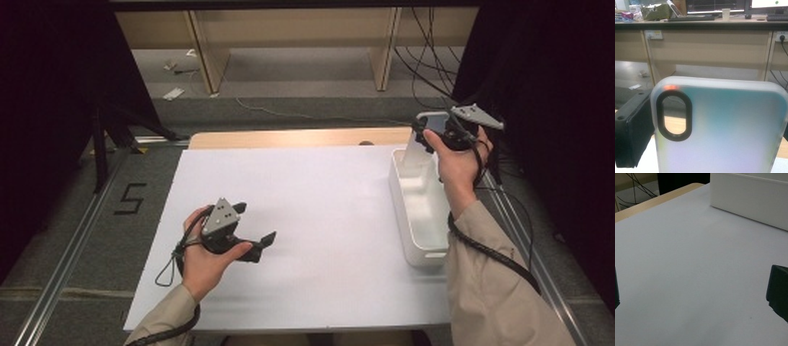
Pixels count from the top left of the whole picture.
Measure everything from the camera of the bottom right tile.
Taking the white bin at (x=771, y=205) as the reference, how far behind it is point (x=704, y=218) in depth?

About 5.3 centimeters

distance point (x=704, y=218) and point (x=711, y=197)

About 6.7 centimeters

Estimate the camera's range to point (x=704, y=266).

About 27.2 centimeters

For this photo, is point (x=711, y=197) or point (x=780, y=213) closer to the camera?

Point (x=780, y=213)

is the camera less than 20 centimeters away from point (x=658, y=243)

Nope

